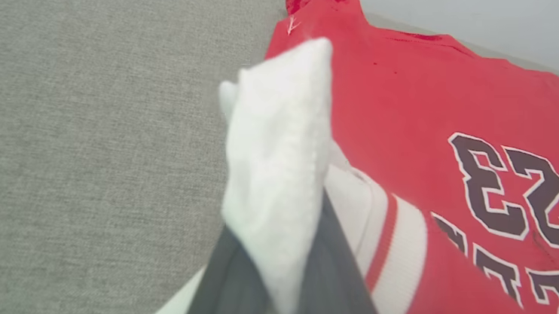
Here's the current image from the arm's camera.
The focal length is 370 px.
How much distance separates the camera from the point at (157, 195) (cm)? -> About 17.9 cm
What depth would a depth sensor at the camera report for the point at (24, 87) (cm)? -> About 19.8 cm
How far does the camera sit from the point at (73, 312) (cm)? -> About 14.3 cm
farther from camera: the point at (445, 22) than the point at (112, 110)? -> Yes
